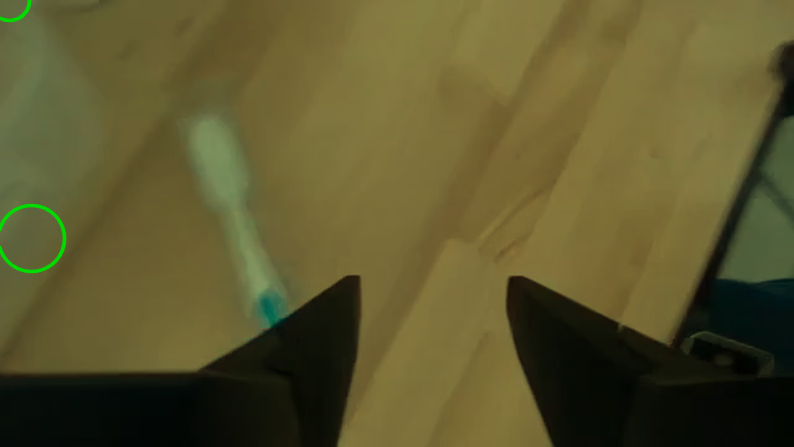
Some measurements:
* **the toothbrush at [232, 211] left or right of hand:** Left
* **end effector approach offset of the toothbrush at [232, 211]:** 6 cm
